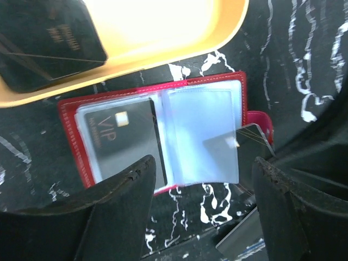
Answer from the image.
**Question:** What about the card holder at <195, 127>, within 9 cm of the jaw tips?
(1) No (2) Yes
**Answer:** (2) Yes

